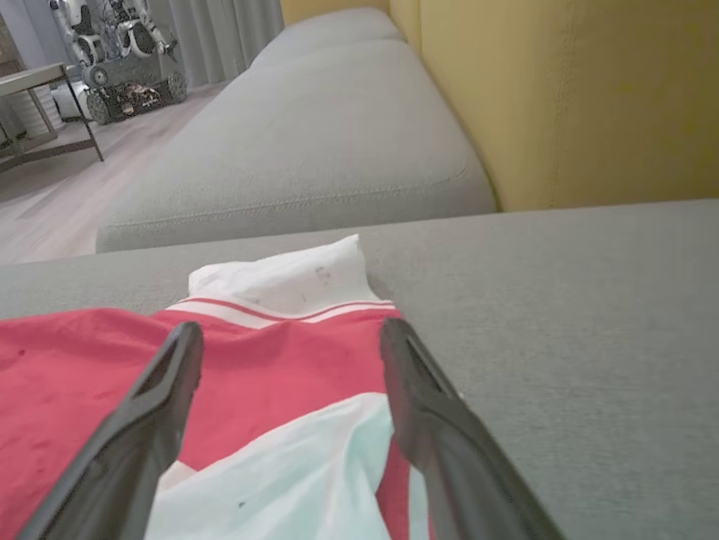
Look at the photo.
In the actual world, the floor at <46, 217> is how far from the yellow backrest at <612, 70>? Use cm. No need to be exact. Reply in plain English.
Looks like 184cm.
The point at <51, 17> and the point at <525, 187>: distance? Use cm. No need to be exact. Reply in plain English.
They're about 412cm apart.
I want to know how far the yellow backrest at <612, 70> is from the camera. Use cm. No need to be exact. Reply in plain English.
Its depth is about 45cm.
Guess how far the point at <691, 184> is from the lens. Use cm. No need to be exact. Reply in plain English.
About 50cm.
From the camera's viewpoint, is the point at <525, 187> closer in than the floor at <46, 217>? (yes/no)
yes
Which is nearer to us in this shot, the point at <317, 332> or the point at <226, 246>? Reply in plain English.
The closer one is the point at <317, 332>.
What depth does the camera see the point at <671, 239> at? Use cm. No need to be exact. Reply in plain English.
The camera is 33cm from the point at <671, 239>.
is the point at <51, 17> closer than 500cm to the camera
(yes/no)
yes
